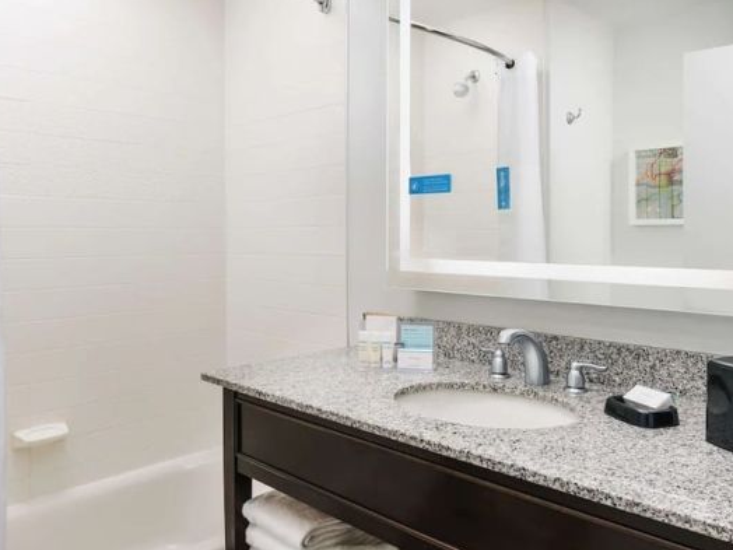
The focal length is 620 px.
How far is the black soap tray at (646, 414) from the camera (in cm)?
107.1
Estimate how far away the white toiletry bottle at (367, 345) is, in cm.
159.0
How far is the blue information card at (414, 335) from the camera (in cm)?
155.8
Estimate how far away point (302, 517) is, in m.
1.354
